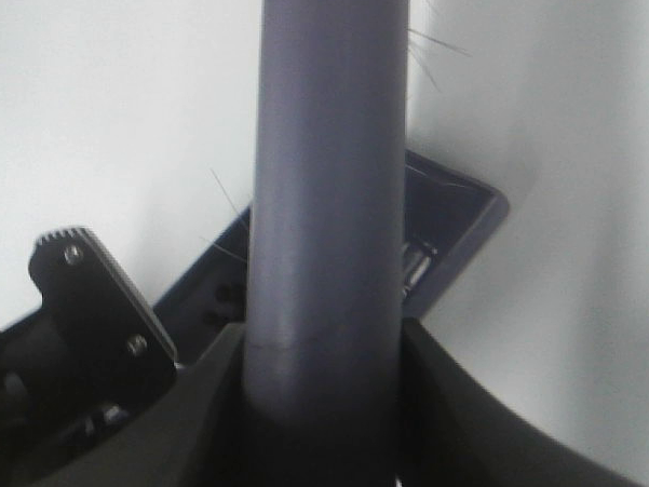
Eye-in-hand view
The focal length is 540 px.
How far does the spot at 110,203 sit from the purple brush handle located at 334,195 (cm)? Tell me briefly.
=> Around 28.9cm.
